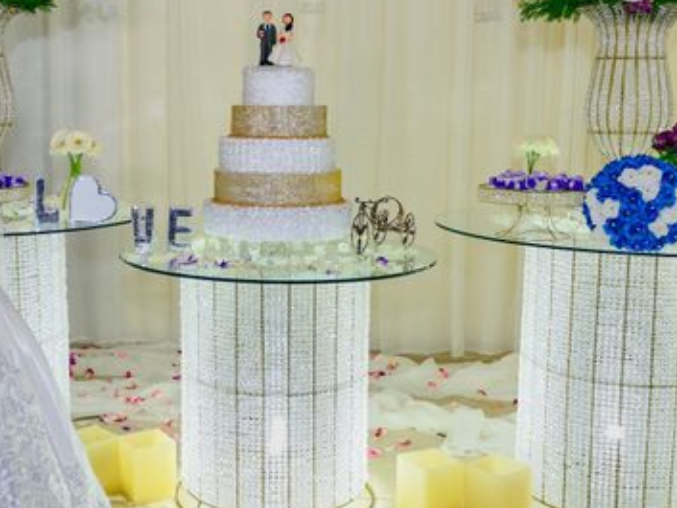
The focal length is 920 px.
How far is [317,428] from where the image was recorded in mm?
3356

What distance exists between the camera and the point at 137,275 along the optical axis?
5662 mm

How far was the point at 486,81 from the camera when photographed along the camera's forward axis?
552cm

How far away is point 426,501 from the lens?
3.46 meters

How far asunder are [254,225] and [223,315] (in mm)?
340

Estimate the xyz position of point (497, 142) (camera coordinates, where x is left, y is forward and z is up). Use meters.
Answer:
(-0.94, 5.57, 0.66)

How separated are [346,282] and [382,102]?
2.62 metres

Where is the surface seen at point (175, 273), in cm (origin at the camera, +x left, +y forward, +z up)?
(53, 299, -6)

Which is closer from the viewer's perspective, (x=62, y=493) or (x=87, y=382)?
(x=62, y=493)

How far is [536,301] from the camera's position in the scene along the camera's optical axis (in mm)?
3622

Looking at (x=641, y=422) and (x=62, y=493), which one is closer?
(x=62, y=493)

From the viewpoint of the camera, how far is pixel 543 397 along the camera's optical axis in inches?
141

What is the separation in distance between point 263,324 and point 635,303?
1307 mm

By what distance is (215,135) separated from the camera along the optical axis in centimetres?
553

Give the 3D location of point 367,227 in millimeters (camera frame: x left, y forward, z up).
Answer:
(-103, 3409, 99)

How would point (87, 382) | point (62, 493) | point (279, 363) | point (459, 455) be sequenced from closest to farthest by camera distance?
1. point (62, 493)
2. point (279, 363)
3. point (459, 455)
4. point (87, 382)

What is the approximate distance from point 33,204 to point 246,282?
4.72 feet

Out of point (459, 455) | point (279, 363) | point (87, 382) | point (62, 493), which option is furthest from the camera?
point (87, 382)

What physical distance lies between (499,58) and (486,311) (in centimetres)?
152

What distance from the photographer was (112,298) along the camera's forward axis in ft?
18.5

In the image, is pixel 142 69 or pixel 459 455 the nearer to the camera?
pixel 459 455

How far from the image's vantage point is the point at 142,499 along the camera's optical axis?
142 inches

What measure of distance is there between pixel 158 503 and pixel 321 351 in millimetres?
959
